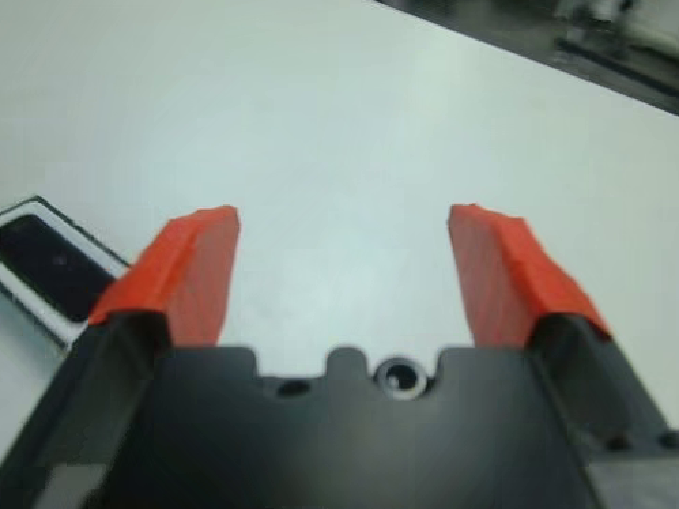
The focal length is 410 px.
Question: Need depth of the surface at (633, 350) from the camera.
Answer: 23.0 centimetres

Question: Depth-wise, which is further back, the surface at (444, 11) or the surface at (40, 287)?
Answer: The surface at (444, 11)

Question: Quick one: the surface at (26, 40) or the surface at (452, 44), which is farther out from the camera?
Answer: The surface at (452, 44)

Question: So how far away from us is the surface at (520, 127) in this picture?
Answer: 39.4 centimetres

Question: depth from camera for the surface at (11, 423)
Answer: 16.9 centimetres

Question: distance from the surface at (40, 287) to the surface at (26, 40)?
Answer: 34.6 centimetres

